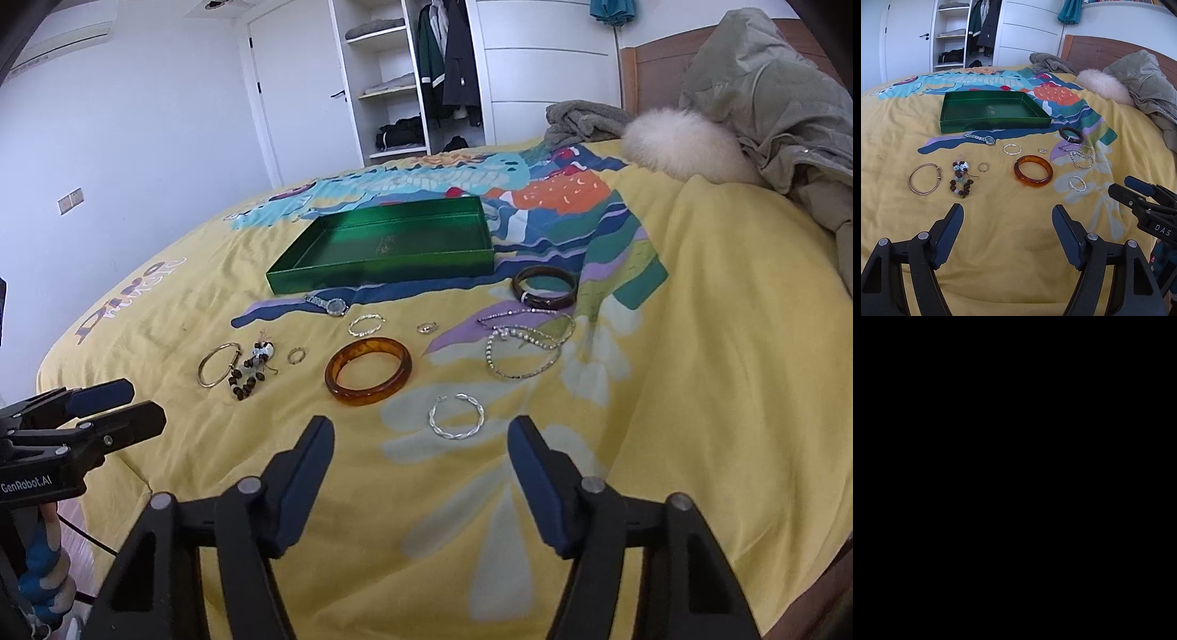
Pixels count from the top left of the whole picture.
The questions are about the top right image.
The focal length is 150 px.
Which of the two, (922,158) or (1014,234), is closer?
(1014,234)

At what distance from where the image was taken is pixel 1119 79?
1.498ft

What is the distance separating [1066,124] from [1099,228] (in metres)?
0.34

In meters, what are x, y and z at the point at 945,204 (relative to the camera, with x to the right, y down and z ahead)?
(-0.116, 0.072, 0.209)

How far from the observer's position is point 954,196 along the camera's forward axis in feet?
0.73

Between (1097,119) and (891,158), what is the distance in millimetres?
583

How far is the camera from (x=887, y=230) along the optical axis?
14.4 cm

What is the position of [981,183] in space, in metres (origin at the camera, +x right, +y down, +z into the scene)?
(-0.065, 0.045, 0.252)

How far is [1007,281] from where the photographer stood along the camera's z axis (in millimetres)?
144

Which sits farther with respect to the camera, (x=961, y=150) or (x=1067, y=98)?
(x=1067, y=98)

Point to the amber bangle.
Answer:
(1034,171)

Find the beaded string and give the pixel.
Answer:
(961, 178)

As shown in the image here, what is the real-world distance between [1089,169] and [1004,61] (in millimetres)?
1609

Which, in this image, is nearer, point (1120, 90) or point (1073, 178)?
point (1073, 178)

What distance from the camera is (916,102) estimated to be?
0.44 meters

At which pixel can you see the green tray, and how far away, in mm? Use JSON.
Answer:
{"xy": [995, 109], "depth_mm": 459}

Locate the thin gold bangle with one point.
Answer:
(924, 178)

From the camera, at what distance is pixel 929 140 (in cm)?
30.3

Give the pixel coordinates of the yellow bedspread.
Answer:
(871, 146)

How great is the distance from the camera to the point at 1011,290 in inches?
5.30

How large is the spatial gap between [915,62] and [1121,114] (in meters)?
2.53

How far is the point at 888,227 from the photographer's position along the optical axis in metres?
0.15
